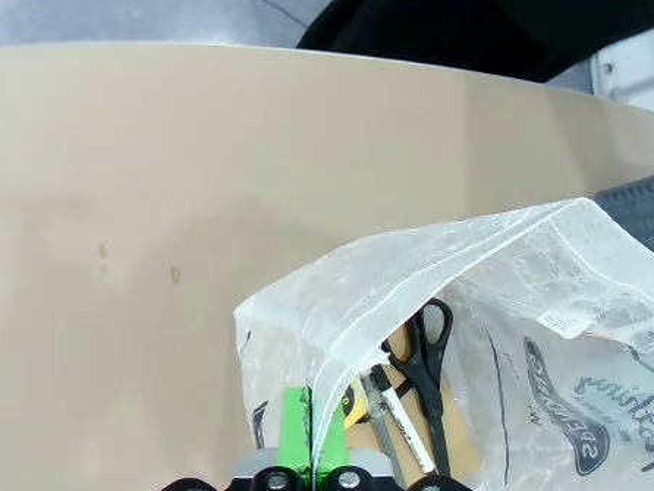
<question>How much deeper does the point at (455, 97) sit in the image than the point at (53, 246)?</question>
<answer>13.6 centimeters</answer>
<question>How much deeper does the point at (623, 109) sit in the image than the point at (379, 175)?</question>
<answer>12.6 centimeters</answer>
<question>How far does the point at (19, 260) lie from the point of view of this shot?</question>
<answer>36.0 centimeters</answer>
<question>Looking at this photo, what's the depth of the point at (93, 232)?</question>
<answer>38.1 centimeters</answer>
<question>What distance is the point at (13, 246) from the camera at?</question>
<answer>35.9 centimeters</answer>
